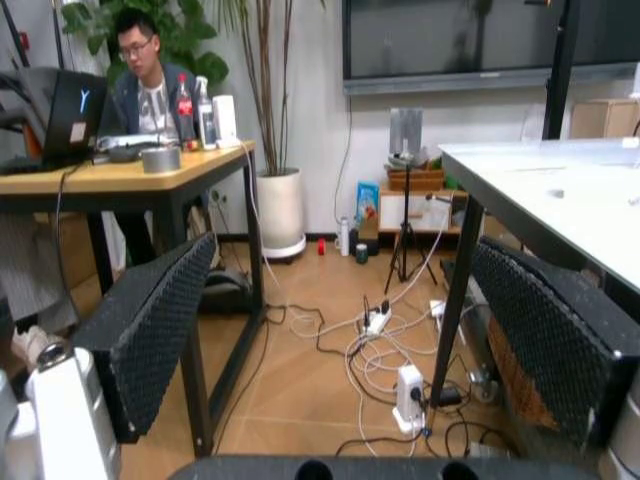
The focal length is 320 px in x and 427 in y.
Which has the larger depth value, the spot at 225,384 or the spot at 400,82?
the spot at 400,82
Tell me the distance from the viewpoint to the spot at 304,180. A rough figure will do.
9 ft
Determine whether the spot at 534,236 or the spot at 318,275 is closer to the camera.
the spot at 534,236
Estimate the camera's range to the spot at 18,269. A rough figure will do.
4 ft
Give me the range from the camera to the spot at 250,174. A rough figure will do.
5 ft
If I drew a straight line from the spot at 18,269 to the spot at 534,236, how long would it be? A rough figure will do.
5 ft
